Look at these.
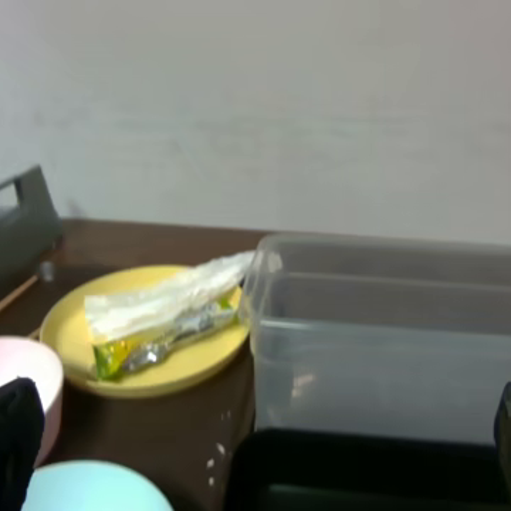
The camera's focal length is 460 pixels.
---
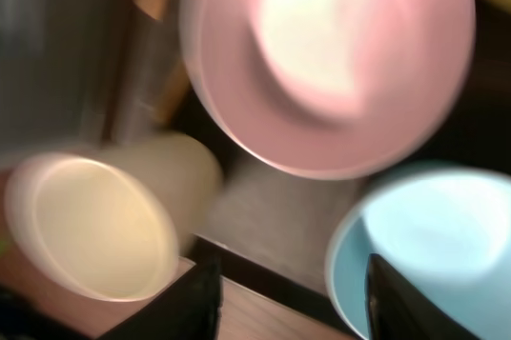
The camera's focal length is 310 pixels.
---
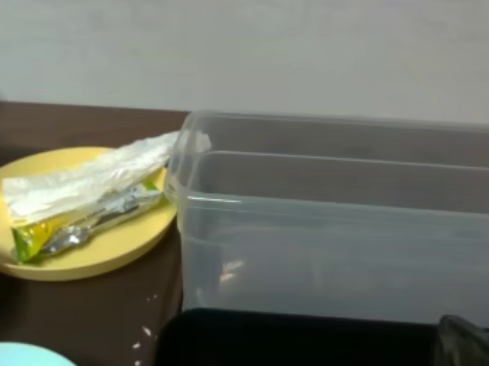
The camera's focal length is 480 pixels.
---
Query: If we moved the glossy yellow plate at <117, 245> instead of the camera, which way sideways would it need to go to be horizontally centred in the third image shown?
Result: Right.
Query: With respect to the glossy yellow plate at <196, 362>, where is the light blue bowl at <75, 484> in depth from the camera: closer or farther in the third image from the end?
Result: Closer.
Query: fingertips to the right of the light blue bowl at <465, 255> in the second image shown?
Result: No.
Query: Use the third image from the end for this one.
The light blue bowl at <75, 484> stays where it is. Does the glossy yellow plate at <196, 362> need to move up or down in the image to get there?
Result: Down.
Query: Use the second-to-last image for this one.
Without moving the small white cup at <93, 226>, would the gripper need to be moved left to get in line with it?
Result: Yes.
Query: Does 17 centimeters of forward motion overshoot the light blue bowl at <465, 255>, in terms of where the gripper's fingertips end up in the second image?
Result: Yes.
